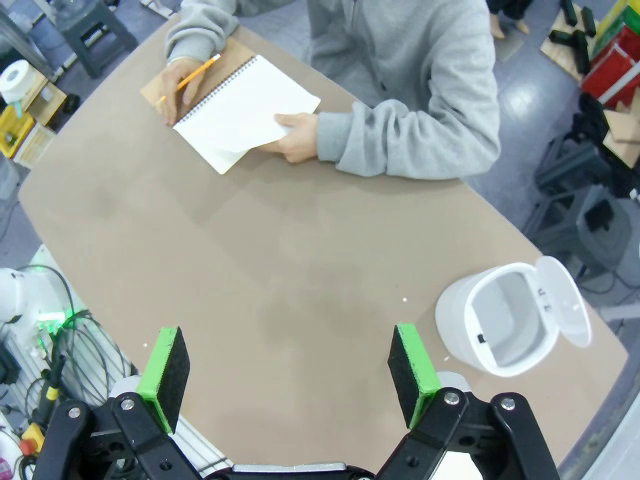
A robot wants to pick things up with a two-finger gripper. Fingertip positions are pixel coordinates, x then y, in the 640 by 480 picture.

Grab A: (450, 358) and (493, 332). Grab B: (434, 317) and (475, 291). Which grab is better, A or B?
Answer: A

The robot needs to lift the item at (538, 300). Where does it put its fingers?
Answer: [[469, 267], [483, 296]]

